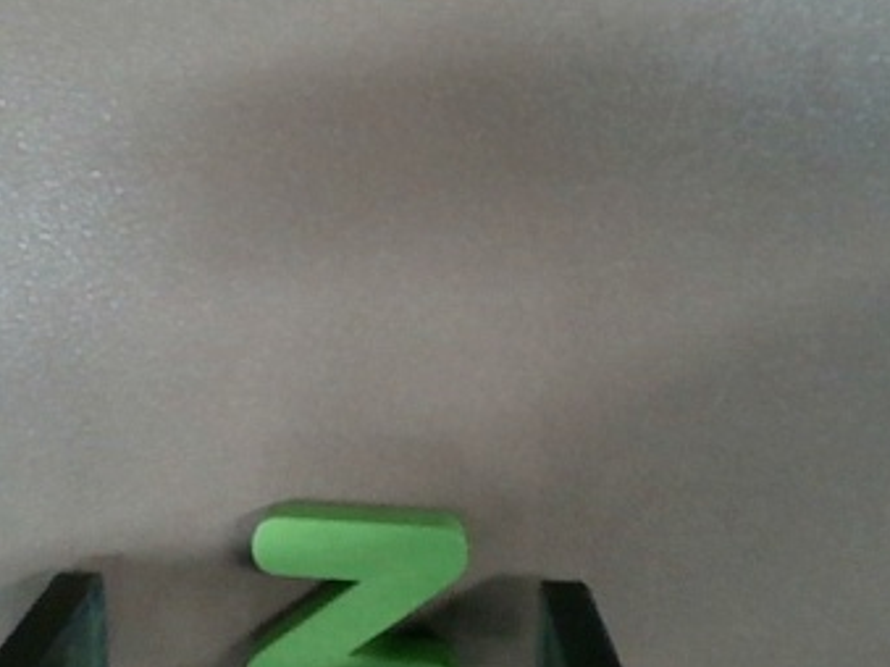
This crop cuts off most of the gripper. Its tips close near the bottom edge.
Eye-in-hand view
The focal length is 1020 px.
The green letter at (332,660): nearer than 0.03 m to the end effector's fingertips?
Yes

